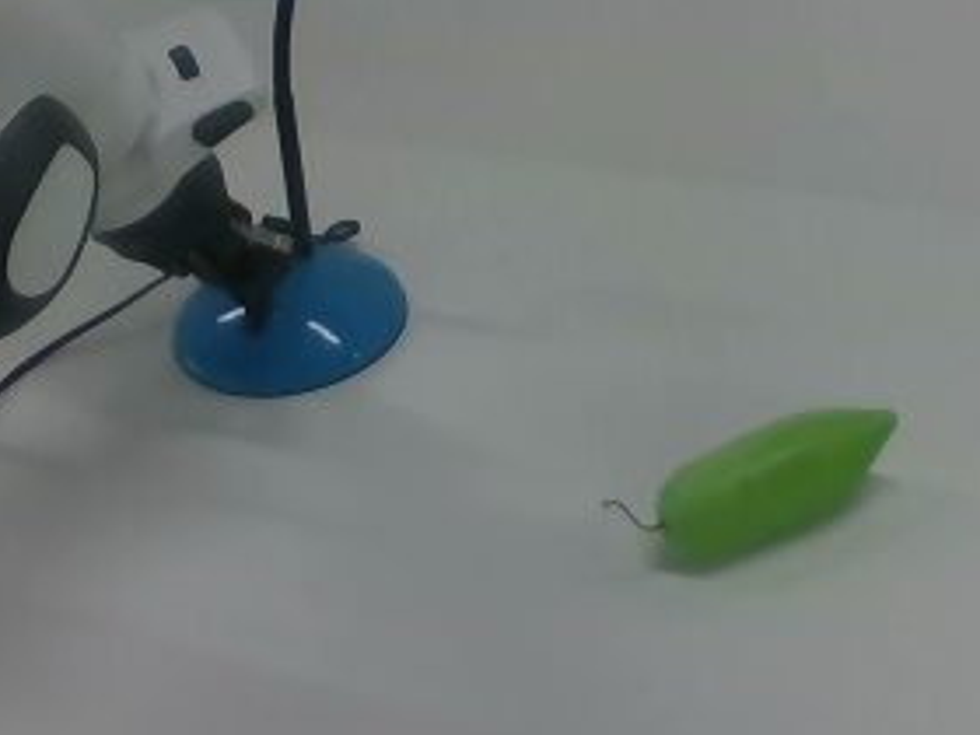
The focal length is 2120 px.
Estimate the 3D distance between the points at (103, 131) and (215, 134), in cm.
6.8
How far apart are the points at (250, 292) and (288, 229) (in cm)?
8.7
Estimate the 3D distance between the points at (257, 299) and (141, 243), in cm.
14.2
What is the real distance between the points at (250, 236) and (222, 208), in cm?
2.7
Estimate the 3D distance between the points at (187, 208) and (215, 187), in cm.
2.5
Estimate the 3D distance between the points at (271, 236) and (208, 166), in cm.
5.8
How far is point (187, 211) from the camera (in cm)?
107.6
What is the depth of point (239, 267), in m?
1.177
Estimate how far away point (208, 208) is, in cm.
109.0
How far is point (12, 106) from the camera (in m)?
0.927
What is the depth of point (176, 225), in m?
1.076
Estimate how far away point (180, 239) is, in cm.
108.6
